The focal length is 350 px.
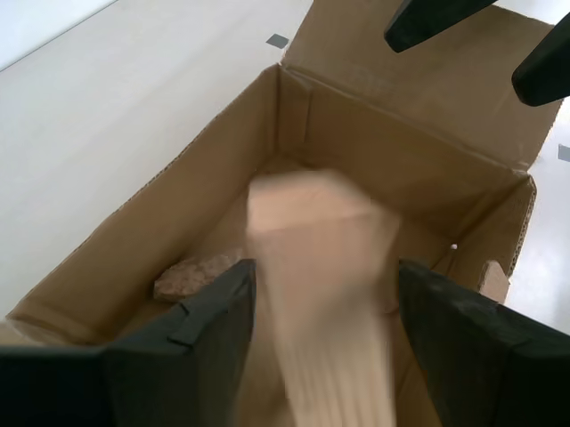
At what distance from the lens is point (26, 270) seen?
10.94 inches

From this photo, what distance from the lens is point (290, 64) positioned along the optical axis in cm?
26.0

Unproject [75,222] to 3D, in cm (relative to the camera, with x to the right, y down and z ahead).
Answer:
(-18.7, 0.4, 30.4)

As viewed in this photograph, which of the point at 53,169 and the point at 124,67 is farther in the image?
the point at 124,67

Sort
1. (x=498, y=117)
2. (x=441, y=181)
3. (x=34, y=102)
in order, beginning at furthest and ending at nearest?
(x=34, y=102) → (x=441, y=181) → (x=498, y=117)

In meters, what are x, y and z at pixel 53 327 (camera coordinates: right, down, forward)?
(-0.127, 0.059, 0.189)

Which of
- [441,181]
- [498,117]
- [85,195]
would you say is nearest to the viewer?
[498,117]

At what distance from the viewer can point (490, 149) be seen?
221mm

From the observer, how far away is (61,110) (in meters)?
0.37

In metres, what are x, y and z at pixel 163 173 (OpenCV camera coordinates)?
(-0.077, -0.027, 0.214)

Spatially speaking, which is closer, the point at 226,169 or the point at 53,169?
the point at 226,169

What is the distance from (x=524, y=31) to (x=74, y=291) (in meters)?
0.28

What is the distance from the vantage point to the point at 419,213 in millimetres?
301

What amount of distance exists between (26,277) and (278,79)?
25.1 centimetres

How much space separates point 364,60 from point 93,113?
0.29 meters

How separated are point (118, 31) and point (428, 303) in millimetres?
515

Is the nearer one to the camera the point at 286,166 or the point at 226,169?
the point at 226,169

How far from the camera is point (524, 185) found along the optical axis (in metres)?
0.22

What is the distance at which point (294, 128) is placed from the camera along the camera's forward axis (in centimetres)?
30.8

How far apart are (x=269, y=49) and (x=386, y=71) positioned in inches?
9.99

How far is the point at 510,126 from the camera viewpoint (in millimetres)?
210

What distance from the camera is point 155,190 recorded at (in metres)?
0.21

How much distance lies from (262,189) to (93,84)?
0.25 metres
